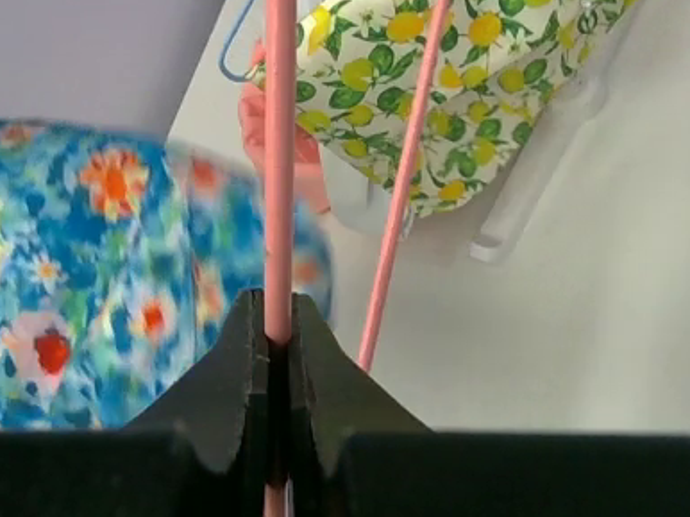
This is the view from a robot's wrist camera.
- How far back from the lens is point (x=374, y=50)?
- 42.3 centimeters
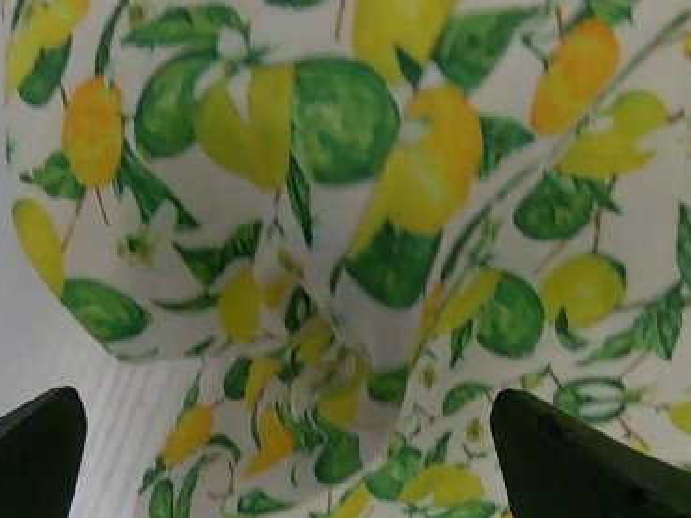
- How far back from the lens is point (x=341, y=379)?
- 15.2 centimeters
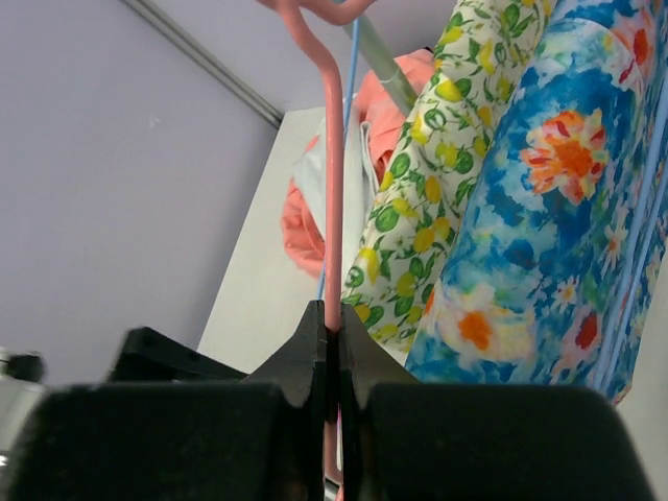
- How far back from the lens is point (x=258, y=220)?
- 98.4 centimeters
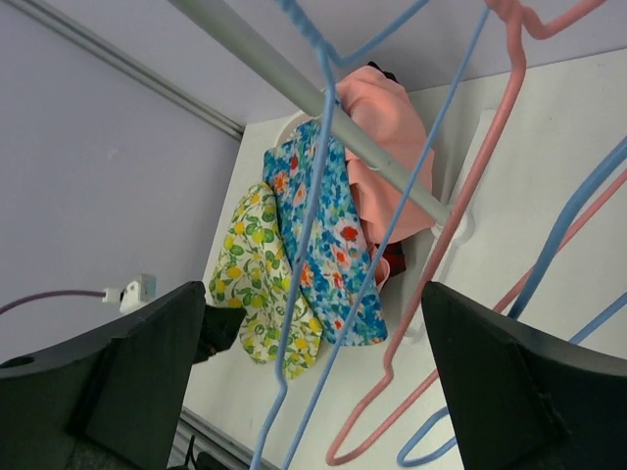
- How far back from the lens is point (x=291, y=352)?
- 66.5 centimeters
